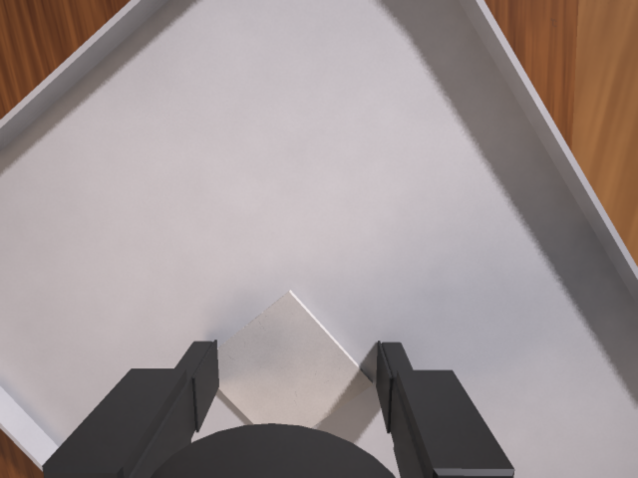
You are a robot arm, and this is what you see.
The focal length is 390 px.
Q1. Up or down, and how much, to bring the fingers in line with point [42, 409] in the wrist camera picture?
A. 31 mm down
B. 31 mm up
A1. A

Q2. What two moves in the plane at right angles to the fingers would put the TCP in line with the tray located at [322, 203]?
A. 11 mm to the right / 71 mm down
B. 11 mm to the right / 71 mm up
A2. B

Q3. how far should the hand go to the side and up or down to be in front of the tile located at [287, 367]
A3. 4 mm to the left / 2 mm down

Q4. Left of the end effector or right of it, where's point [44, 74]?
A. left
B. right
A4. A

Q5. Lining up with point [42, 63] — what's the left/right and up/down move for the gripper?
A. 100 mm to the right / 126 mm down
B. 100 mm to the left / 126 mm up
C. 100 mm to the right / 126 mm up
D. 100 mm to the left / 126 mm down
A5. B

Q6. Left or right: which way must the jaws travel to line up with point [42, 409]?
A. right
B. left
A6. B

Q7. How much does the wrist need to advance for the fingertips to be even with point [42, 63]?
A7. 7 mm

